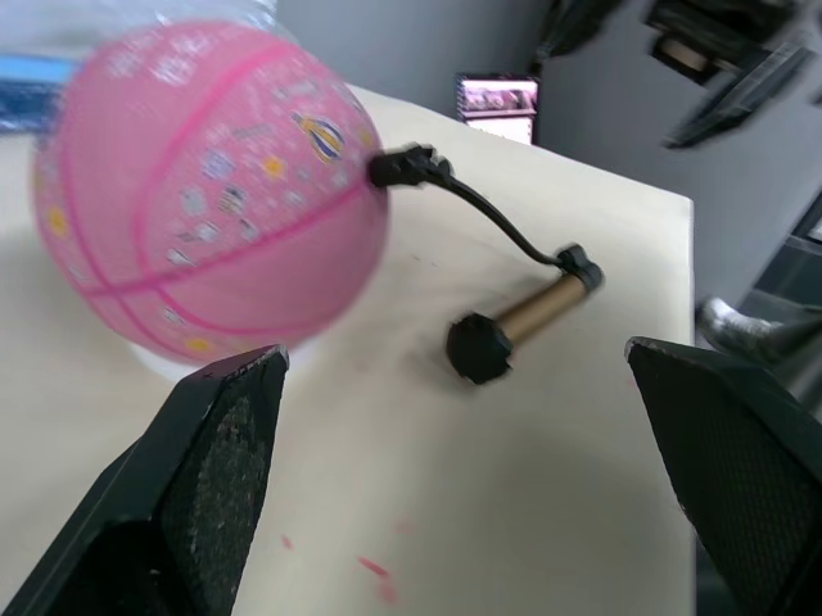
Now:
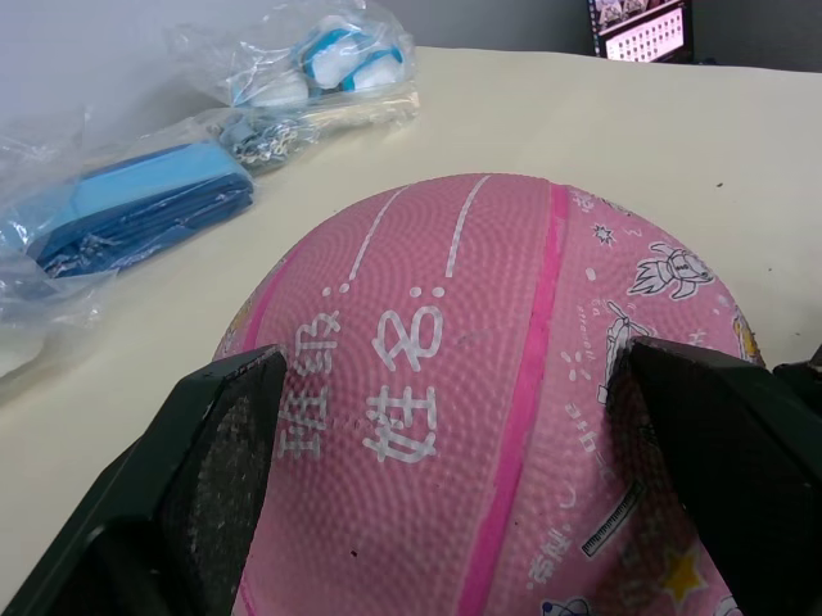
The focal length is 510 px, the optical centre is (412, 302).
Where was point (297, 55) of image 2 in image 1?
hidden
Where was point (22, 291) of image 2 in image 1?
out of view
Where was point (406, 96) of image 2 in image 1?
hidden
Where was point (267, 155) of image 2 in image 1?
hidden
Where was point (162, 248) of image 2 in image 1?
[31, 133]
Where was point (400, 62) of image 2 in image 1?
hidden
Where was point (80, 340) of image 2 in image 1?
out of view
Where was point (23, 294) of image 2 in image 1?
out of view
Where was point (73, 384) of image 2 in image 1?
out of view
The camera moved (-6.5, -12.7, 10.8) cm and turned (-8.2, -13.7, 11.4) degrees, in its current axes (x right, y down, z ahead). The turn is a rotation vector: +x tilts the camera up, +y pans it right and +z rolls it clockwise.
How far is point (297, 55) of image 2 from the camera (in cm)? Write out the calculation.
In image 1: hidden, so can't triangulate
Depth ≈ 59.1 cm
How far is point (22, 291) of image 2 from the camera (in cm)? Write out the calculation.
In image 1: out of view, so can't triangulate
Depth ≈ 35.4 cm
